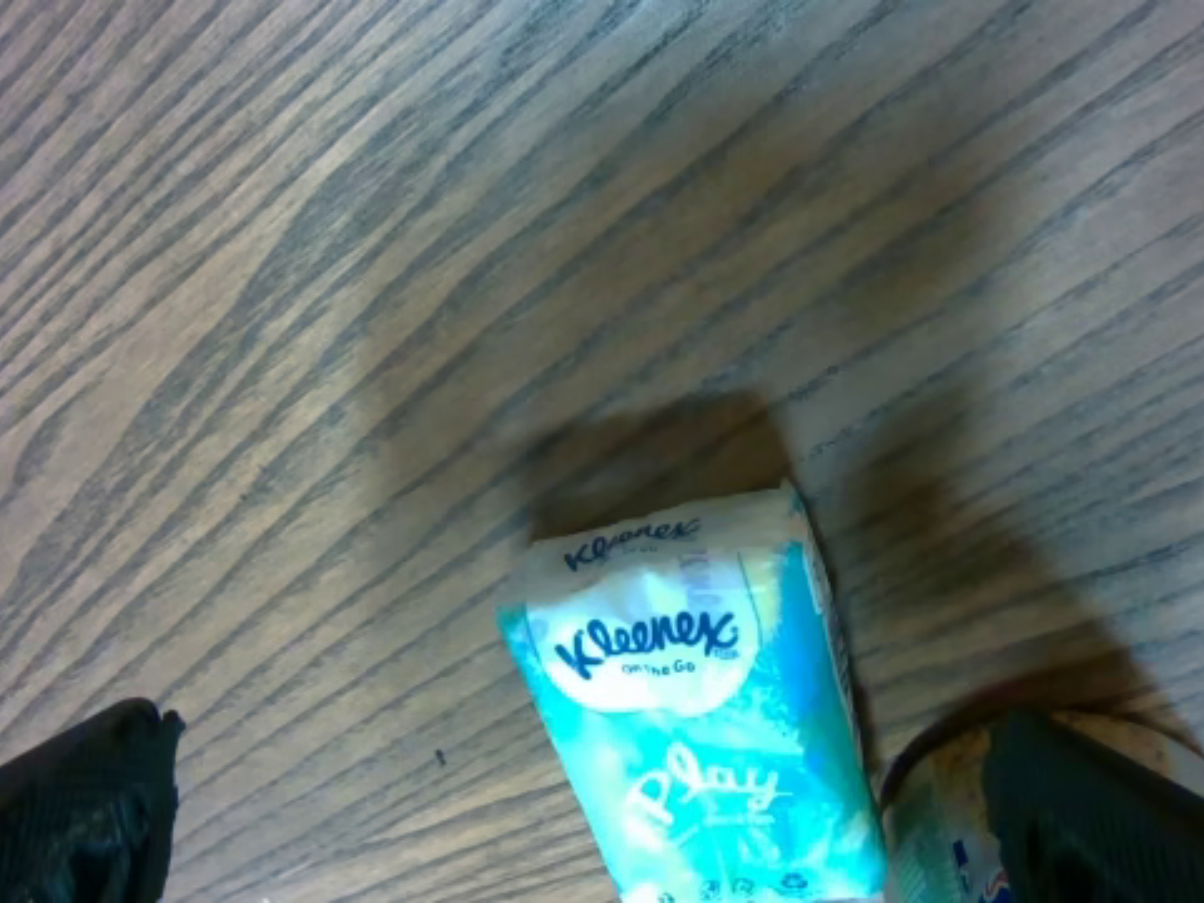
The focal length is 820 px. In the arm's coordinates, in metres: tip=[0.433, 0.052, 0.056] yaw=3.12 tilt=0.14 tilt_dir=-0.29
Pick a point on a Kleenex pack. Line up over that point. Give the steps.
Kleenex pack: at (665, 618)
Where the gripper would land: (631, 579)
Gap right in the image ≈ 0.005 m
Gap up in the image ≈ -0.005 m
Image right, in the arm's axes = (cos(yaw), sin(yaw)) = (cos(3.12), sin(3.12)) = (-1.000, 0.022)
Image up, in the arm's axes = (-sin(yaw), cos(yaw)) = (-0.022, -1.000)
Move = gap right * image right + gap up * image up = 0.005 * (-1.000, 0.022) + (-0.005) * (-0.022, -1.000) = (-0.005, 0.005) m
Target = tip + move = (0.433, 0.052) + (-0.005, 0.005) = (0.428, 0.057) m
Length of the move = sqrt((-0.005)^2 + 0.005^2) = 0.007 m
Already lined up (within 0.02 m)? 0.007 < 0.02, so yes
